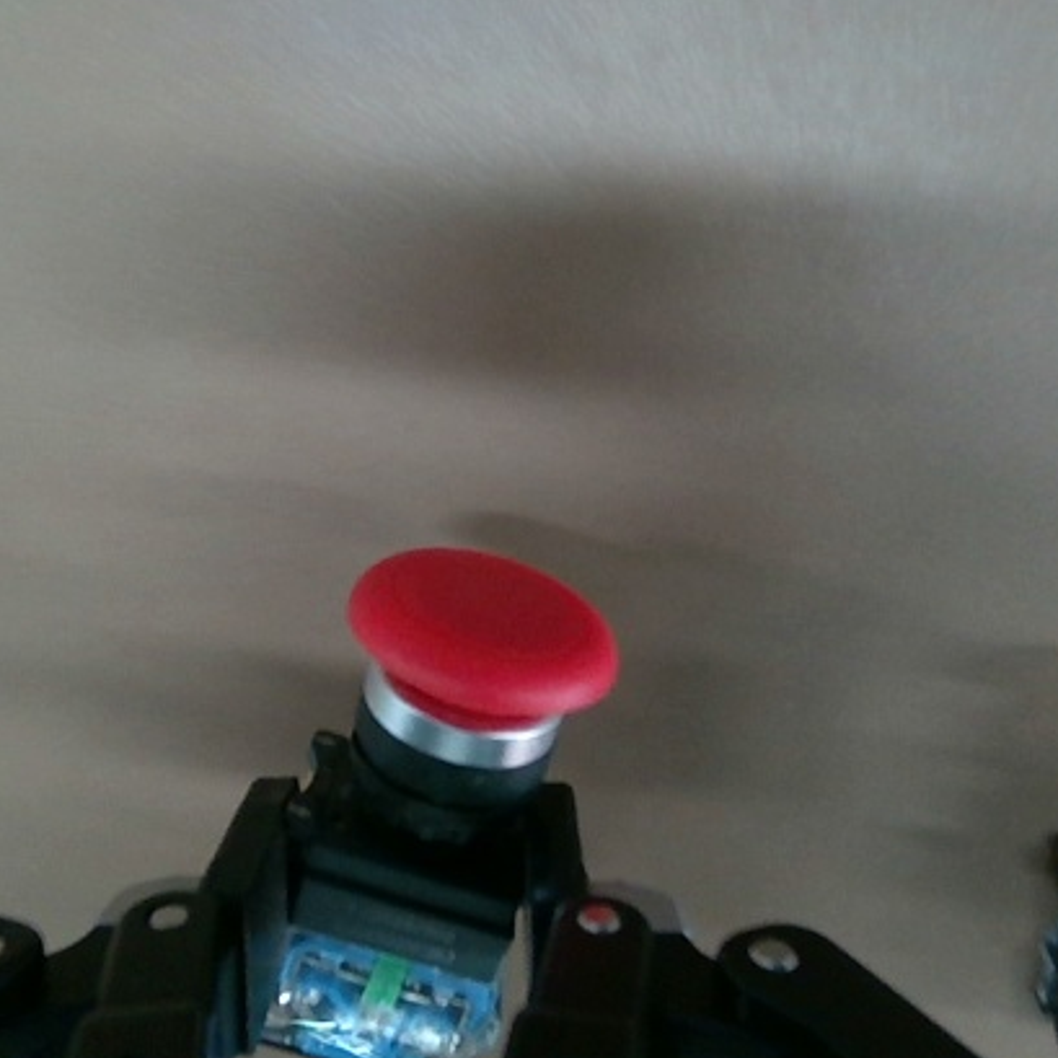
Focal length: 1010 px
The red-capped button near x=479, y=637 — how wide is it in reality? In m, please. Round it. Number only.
0.04
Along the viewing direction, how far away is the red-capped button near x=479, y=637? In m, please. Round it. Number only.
0.14
